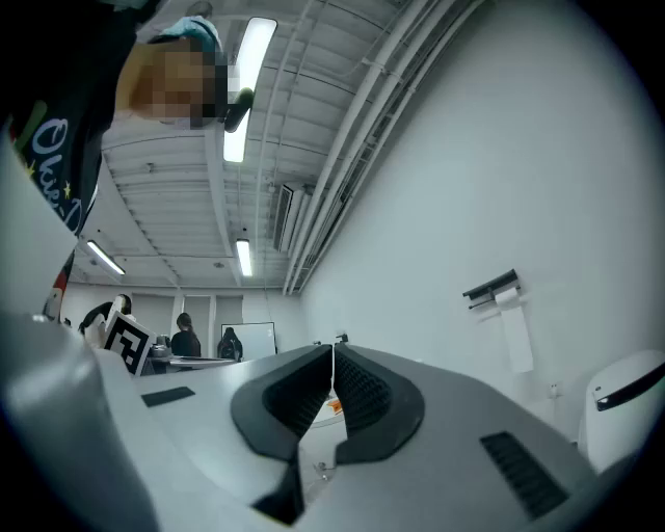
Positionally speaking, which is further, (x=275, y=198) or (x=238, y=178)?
(x=275, y=198)

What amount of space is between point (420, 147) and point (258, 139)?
1.574m

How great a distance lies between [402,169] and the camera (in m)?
1.199

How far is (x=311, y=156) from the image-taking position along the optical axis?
1.616 metres

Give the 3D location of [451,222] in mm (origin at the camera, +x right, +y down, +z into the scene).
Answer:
(759, -278, 851)

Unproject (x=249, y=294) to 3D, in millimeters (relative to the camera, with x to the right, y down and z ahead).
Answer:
(-2238, 763, 3948)

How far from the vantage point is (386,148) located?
1.355 m

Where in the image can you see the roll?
(506, 299)

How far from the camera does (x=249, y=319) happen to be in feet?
11.845

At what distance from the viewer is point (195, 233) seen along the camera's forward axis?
214.9cm

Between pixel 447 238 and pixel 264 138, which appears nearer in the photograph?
pixel 447 238

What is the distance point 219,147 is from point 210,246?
6.229 feet

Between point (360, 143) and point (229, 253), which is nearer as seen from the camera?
point (360, 143)

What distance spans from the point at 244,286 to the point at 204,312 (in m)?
1.256

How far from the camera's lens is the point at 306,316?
3.873 meters

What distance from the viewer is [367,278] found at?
1663 millimetres

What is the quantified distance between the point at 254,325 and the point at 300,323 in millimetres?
1173

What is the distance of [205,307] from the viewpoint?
332.1 centimetres
